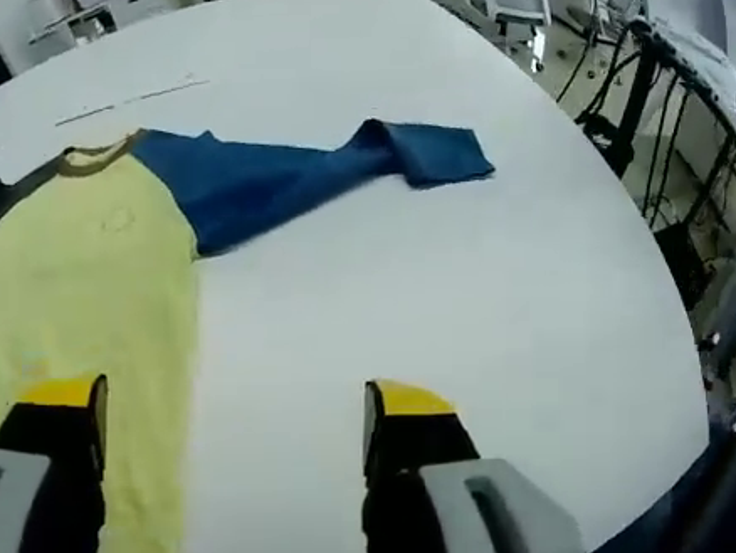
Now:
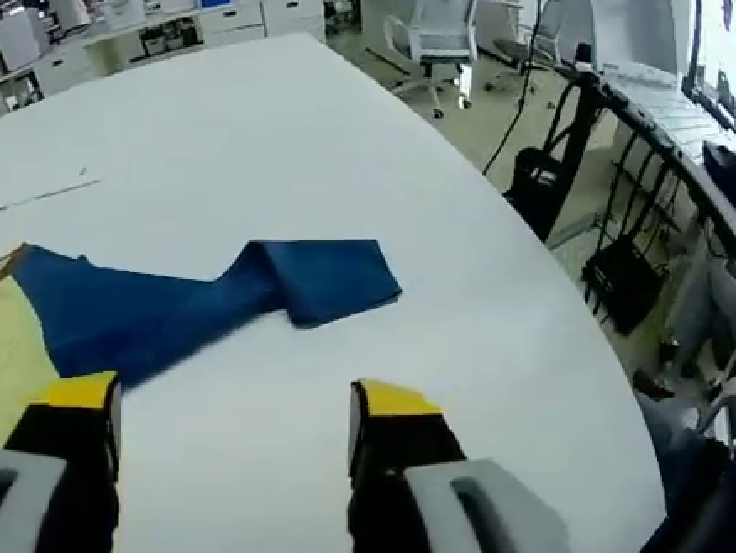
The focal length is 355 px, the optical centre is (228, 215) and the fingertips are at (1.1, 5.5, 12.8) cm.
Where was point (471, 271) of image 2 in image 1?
[549, 168]
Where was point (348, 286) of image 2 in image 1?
[452, 160]
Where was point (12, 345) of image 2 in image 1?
[133, 209]
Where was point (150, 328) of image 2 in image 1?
[283, 184]
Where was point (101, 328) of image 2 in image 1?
[234, 185]
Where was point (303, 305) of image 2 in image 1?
[417, 169]
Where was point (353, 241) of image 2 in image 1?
[453, 128]
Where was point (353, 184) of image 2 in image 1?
[446, 90]
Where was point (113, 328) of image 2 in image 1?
[246, 185]
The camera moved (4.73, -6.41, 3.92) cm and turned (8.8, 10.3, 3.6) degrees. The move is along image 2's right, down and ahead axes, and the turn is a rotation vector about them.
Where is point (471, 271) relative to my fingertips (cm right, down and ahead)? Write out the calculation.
In image 1: (549, 168)
Lens distortion: too large to triangulate
Depth by eye ≈ 21.8 cm
Right of the camera ≈ 18.1 cm
Down from the camera ≈ 4.2 cm
Offset = (right, down, depth) − fingertips = (18.1, 4.2, 21.8) − (1.1, 5.5, 12.8) = (17.0, -1.3, 9.0) cm
Between the fingers? no
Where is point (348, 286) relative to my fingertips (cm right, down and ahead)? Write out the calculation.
In image 1: (452, 160)
Lens distortion: too large to triangulate
Depth by eye ≈ 23.6 cm
Right of the camera ≈ 8.4 cm
Down from the camera ≈ 5.0 cm
Offset = (right, down, depth) − fingertips = (8.4, 5.0, 23.6) − (1.1, 5.5, 12.8) = (7.3, -0.5, 10.8) cm
Between the fingers? no
